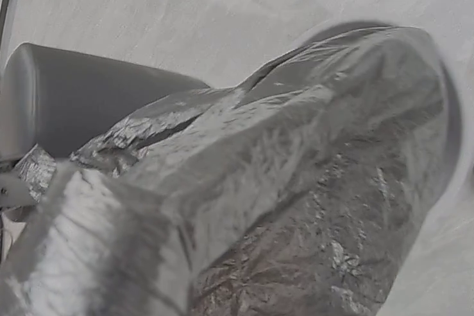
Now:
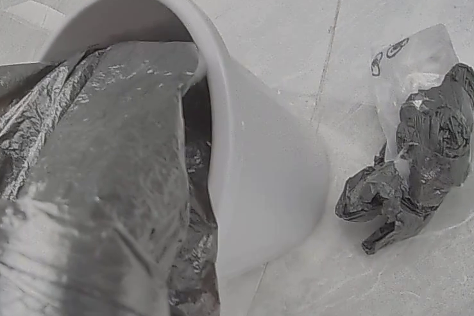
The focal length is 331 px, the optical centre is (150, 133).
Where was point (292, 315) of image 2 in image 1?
[428, 243]
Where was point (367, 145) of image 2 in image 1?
out of view
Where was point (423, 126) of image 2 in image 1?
out of view
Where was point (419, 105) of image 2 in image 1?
out of view
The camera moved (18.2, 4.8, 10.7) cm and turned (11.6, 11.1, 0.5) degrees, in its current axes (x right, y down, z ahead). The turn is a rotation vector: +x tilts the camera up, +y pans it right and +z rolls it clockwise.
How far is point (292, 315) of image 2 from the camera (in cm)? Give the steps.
Same point in image 1: (428, 243)
Lens distortion: too large to triangulate
Estimated depth ≈ 30.9 cm
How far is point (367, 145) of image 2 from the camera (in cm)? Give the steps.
Same point in image 1: out of view, so can't triangulate
Estimated depth ≈ 29.4 cm
